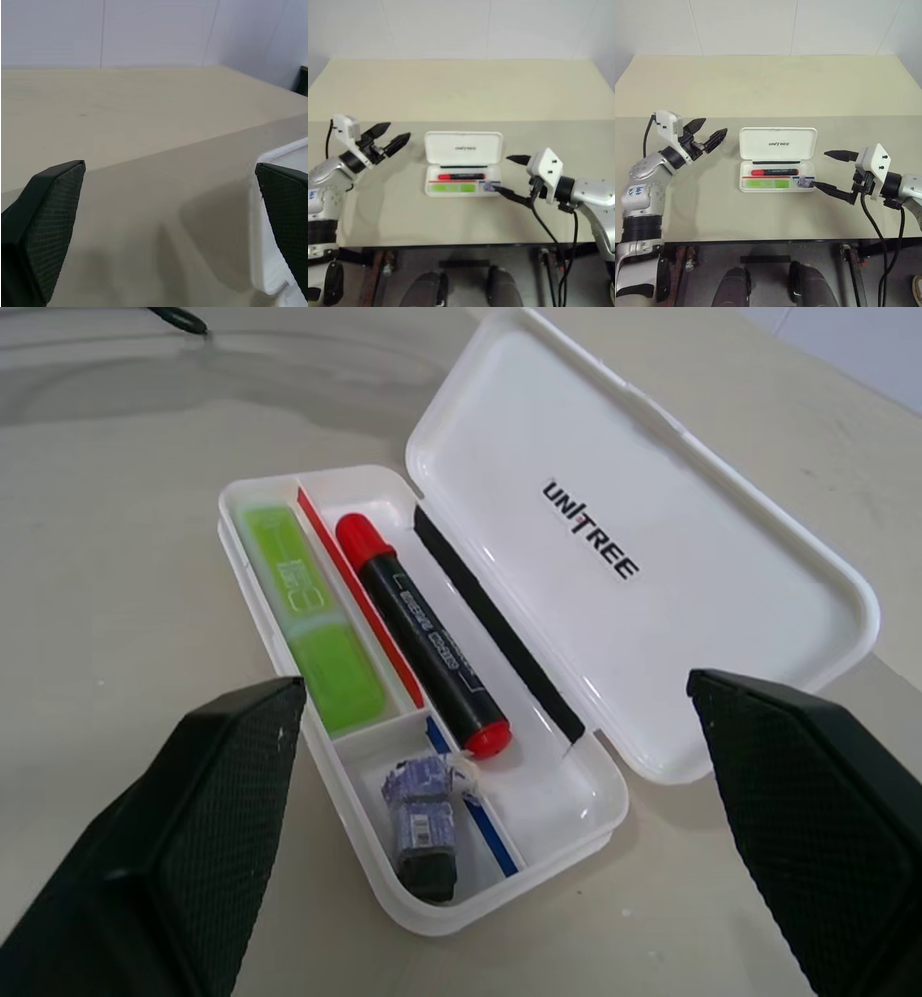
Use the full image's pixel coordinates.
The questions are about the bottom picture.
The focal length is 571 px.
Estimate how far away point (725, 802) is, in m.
0.090
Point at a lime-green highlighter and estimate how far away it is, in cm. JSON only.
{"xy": [313, 614], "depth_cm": 21.7}
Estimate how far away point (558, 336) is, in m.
0.226
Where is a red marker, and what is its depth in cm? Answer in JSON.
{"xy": [420, 633], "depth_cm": 21.8}
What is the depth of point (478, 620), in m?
0.252
